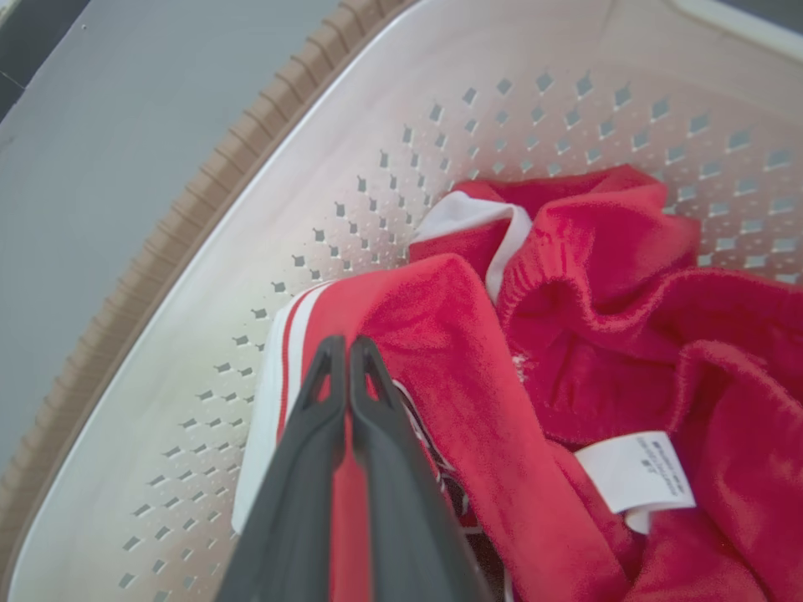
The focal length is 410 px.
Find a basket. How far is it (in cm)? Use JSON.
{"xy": [436, 93], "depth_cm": 15.1}
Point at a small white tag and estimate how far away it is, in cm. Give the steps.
Pixel: (629, 462)
Edges: (602, 497), (676, 456)
Span in the image = √((676 - 602)² + (497 - 456)²) = 85 px
Physical span ≈ 3.1 cm
Depth = focal length · physical span / span in the image = 410 · 3.1 / 85 = 15.0 cm
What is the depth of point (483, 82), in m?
0.150
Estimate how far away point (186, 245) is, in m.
0.118
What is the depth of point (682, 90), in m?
0.124
